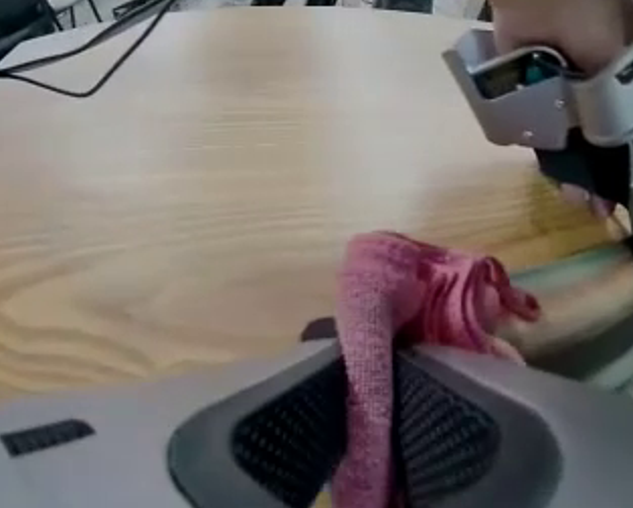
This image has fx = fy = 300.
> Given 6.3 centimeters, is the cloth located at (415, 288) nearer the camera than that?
no
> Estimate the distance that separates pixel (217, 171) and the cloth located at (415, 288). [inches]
I'd say 4.9 inches.
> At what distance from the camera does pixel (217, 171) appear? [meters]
0.166 meters.
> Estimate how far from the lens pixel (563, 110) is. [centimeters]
It's about 10.1 centimeters away.
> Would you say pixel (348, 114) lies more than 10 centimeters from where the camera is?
yes
